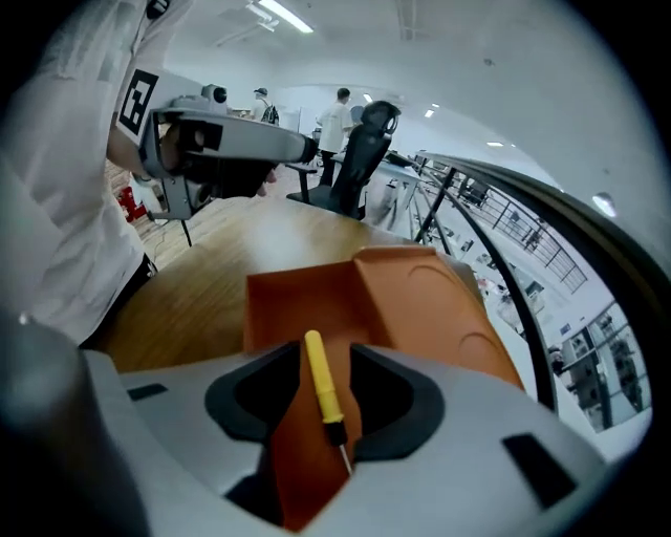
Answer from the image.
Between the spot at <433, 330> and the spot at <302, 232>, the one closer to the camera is the spot at <433, 330>.
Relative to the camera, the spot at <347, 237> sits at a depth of 32.9 cm.
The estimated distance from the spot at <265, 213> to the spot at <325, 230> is 15.2 cm.
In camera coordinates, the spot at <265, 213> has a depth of 35.0 cm.
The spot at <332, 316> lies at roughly 18.9 cm from the camera.
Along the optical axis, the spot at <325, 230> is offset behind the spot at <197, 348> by 19.7 cm.
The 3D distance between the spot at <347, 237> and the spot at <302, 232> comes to 9.5 cm.
